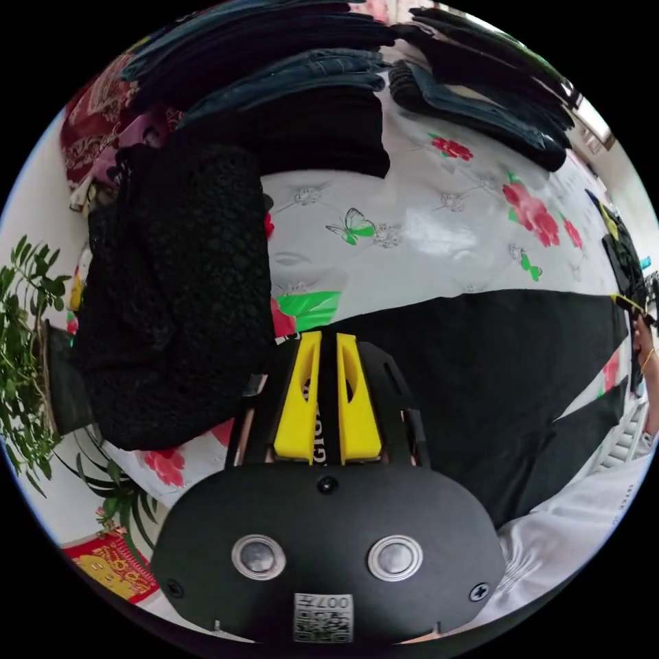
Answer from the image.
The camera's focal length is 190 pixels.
### Judging from the image, how far is the surface at (202, 204) from the surface at (390, 301)?
A) 5 centimetres
B) 10 centimetres
C) 2 centimetres
D) 21 centimetres
D) 21 centimetres

### Judging from the image, how far is the surface at (430, 265) from the surface at (203, 233)?
A) 24 centimetres
B) 13 centimetres
C) 7 centimetres
A) 24 centimetres

### Judging from the image, how far is the surface at (324, 263) from the surface at (209, 271)?
A) 7 centimetres
B) 12 centimetres
B) 12 centimetres

### How far is the surface at (209, 271) from where the picture was taken?
A) 3 centimetres
B) 8 centimetres
C) 5 centimetres
D) 14 centimetres
D) 14 centimetres

### Range to the surface at (202, 204)?
A) 6 centimetres
B) 13 centimetres
C) 3 centimetres
B) 13 centimetres

### From this vantage point, how far off is the surface at (390, 301)?
A) 90 centimetres
B) 20 centimetres
C) 43 centimetres
D) 10 centimetres
B) 20 centimetres

